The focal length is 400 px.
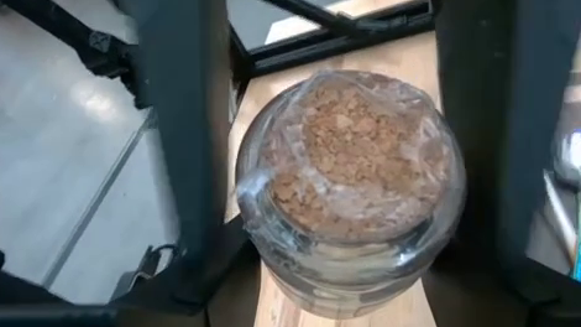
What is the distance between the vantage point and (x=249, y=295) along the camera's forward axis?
86 mm

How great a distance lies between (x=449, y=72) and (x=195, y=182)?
0.063m

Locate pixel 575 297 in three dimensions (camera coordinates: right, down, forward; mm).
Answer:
(43, 20, 60)

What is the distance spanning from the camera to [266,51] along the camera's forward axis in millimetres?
735

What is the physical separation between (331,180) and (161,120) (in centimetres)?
3.0

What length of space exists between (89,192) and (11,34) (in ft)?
13.575

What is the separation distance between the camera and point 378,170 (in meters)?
0.066

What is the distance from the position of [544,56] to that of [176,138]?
6.2 centimetres

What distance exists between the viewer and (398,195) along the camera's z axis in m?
0.064

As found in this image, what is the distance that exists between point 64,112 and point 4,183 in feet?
2.608

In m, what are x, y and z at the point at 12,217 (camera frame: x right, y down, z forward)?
(-1.859, 0.360, 2.704)

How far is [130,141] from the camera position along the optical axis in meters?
2.690

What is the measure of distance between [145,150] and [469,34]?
2.625 m

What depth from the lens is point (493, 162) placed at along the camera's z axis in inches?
2.72

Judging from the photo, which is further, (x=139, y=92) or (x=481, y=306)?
(x=139, y=92)

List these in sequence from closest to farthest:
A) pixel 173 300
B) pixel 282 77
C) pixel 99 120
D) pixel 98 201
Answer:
pixel 173 300
pixel 282 77
pixel 98 201
pixel 99 120

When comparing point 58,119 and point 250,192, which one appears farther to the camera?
point 58,119

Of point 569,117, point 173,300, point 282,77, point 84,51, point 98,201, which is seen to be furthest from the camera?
point 98,201

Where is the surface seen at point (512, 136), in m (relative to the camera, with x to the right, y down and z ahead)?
(0.037, -0.004, 0.065)

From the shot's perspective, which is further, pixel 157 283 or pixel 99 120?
pixel 99 120

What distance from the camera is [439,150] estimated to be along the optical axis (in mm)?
69

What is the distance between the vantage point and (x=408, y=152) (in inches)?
2.66

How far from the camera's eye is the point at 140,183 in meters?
2.305
